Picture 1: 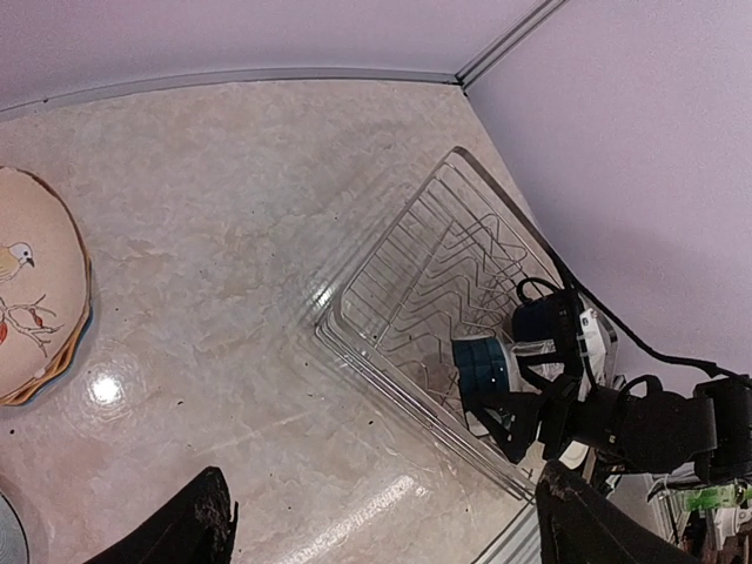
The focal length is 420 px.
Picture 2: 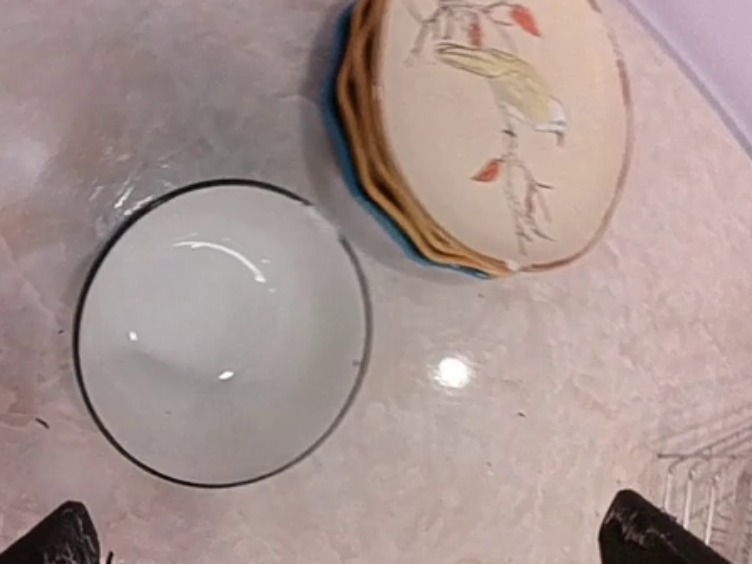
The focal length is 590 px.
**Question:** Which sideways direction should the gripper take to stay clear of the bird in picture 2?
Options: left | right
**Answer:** left

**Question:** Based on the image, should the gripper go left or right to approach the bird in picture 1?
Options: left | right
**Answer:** left

